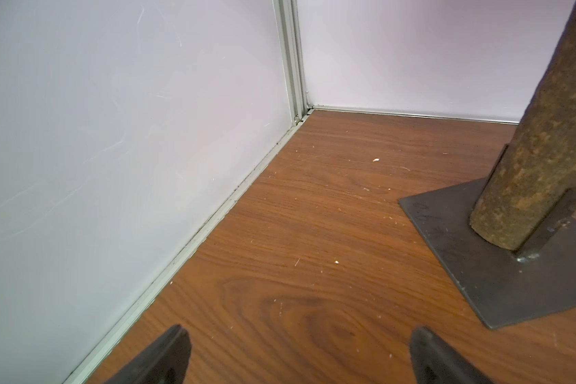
Forward distance along the approach axis, fingertips to the dark plate at (535, 278)? (Unit: m) Number only.

0.084

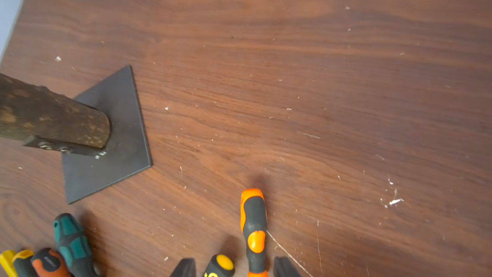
Forward distance along the approach axis, fingertips to the orange-black screwdriver at (254, 233)? (Unit: m) Number only.

0.076

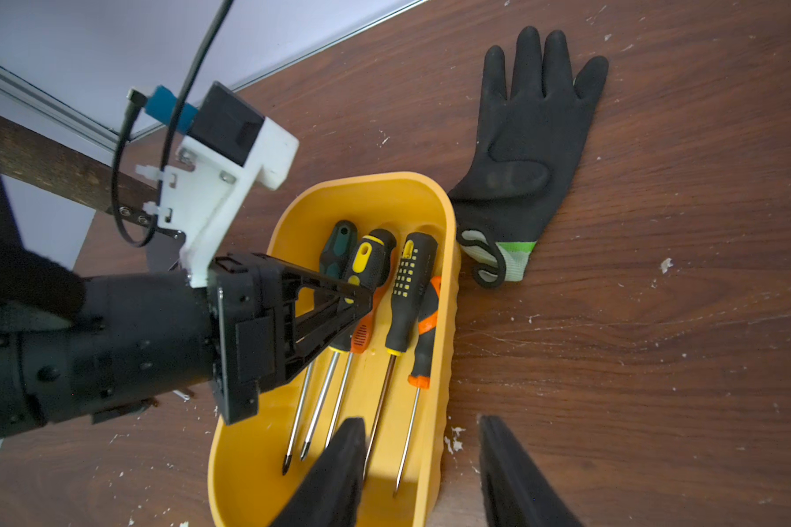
Forward distance along the approach axis, fingertips to the screwdrivers at (407, 284)? (Unit: m) Number only.

0.145

